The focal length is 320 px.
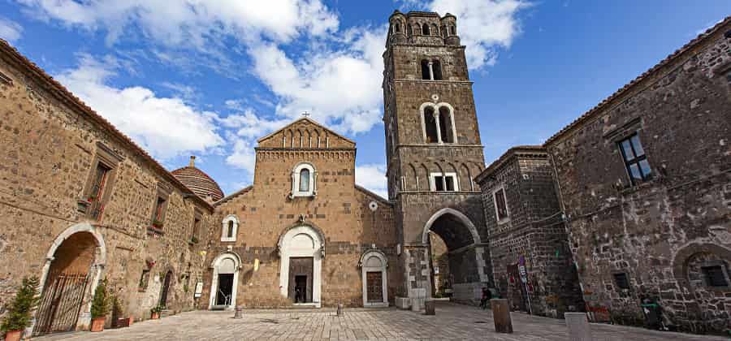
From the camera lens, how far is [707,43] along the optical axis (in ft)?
28.0

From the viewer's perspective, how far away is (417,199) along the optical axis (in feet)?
66.3

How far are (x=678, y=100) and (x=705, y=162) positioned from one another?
1921mm

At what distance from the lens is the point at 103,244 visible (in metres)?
11.4

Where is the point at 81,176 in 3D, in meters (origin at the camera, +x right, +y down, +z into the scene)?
(-9.31, 0.20, 10.55)

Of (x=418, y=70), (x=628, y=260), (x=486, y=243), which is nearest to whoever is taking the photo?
(x=628, y=260)

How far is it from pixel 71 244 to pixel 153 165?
4607 mm

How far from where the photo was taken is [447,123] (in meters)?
23.2

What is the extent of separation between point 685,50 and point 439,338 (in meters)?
10.4

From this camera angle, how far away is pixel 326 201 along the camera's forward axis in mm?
21344

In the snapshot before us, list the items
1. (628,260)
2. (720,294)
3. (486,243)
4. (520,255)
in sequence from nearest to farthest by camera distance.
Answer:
1. (720,294)
2. (628,260)
3. (520,255)
4. (486,243)

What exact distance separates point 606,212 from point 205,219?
20.7m

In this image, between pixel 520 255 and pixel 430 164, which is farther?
pixel 430 164

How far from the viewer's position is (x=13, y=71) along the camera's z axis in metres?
8.45

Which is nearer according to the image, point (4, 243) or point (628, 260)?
point (4, 243)

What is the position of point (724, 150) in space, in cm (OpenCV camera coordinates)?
(891, -49, 797)

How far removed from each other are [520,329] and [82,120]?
1570 cm

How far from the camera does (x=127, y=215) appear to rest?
1284 centimetres

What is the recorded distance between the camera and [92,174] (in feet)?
36.3

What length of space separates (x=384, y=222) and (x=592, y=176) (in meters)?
12.2

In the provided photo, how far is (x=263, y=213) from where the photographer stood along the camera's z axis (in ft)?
68.6

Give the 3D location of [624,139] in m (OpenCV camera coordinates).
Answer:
(8.57, -1.04, 10.66)
